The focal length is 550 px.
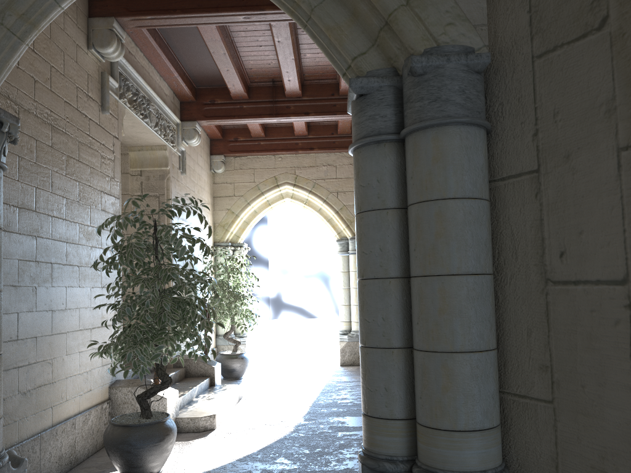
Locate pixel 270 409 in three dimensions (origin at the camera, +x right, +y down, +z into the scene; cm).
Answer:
(-39, 129, 477)

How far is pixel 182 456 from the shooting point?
347 cm

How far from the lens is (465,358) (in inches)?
64.1

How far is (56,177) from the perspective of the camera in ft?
10.6

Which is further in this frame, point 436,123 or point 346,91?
point 346,91

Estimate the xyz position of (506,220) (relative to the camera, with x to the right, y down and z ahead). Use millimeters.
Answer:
(606, -131, 1734)

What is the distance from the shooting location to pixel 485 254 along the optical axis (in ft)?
5.49

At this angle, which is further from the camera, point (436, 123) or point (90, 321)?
point (90, 321)

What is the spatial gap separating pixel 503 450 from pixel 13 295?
2.39 metres

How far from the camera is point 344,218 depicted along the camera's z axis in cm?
753

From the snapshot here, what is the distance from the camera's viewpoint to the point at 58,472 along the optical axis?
3.11 m

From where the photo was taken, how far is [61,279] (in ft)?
10.7

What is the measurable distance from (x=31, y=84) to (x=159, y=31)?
2017mm

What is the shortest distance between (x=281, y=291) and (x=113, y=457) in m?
6.41

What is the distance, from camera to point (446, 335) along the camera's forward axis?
1.64 metres

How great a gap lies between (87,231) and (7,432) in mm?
1411

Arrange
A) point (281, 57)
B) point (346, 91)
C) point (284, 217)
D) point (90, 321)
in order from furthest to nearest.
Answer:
point (284, 217)
point (346, 91)
point (281, 57)
point (90, 321)

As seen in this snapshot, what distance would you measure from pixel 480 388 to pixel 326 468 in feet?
5.78

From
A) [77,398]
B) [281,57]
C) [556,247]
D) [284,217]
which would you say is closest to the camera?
[556,247]

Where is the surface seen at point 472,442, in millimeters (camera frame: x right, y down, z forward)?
(464, 534, 1615)

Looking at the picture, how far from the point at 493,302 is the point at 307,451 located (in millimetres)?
2173

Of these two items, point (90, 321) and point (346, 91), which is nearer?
point (90, 321)

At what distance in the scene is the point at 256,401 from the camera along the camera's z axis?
517 centimetres
